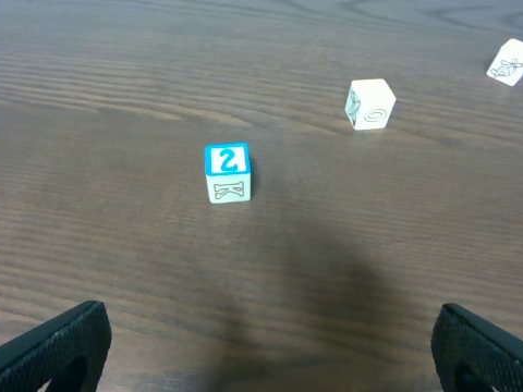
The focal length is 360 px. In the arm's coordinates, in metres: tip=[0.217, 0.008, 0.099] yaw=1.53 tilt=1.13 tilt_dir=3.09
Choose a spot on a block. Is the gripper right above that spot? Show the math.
Block: at (228, 167)
Where the gripper would land: below the image
Gap right in the image ≈ -0.024 m
Gap up in the image ≈ 0.129 m
Image right, in the arm's axes = (cos(yaw), sin(yaw)) = (cos(1.53), sin(1.53)) = (0.041, 0.999)
Image up, in the arm's axes = (-sin(yaw), cos(yaw)) = (-0.999, 0.041)
Move = gap right · image right + gap up · image up = -0.024 · (0.041, 0.999) + 0.129 · (-0.999, 0.041) = (-0.130, -0.019) m
Target = tip + move = (0.217, 0.008) + (-0.130, -0.019) = (0.087, -0.011) m
Length of the move = √((-0.130)² + (-0.019)²) = 0.131 m
Lined up (within 0.02 m)? 0.131 ≥ 0.02, so no
